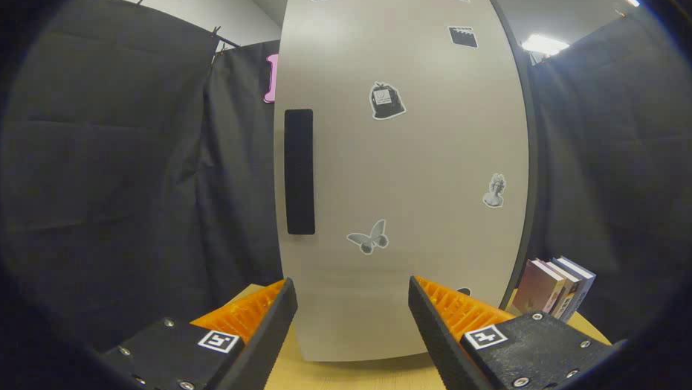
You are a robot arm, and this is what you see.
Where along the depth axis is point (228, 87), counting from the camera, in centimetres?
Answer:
Point (228, 87) sits about 99.8 cm away.
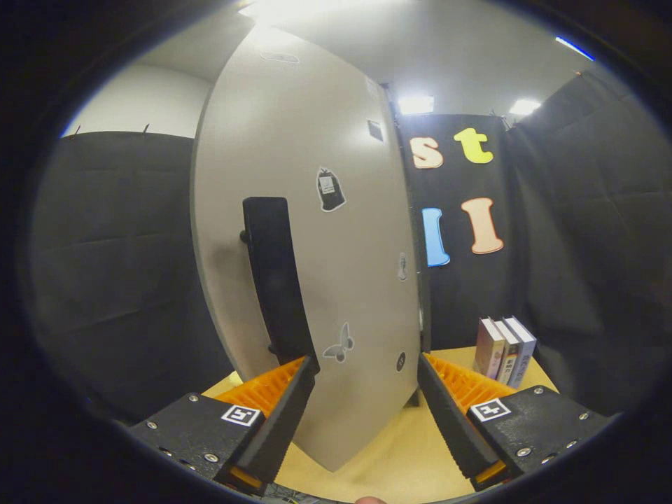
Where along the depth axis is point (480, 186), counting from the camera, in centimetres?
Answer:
Point (480, 186) sits about 89.1 cm away.
